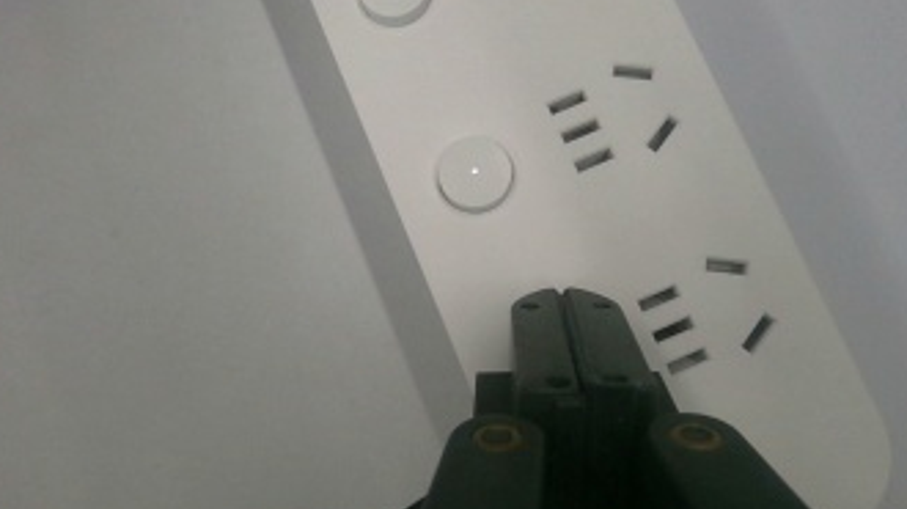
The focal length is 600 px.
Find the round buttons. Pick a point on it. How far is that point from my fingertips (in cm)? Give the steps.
Where the fingertips would meet: at (543, 337), depth ≈ 11.2 cm
Round buttons: at (474, 171), depth ≈ 11.5 cm
Ahead = object depth − fingertip depth = 11.5 − 11.2 = 0.3 cm
Right of the fingertips ≈ -1.3 cm
Down from the fingertips ≈ -3.2 cm
Distance = √(ahead² + right² + down²) = √(0.3² + (-1.3)² + (-3.2)²) = 3.5 cm
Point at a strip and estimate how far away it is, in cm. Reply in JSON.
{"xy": [603, 149], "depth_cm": 11.6}
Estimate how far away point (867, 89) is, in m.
0.15
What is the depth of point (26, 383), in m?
0.14
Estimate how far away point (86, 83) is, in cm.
15.5
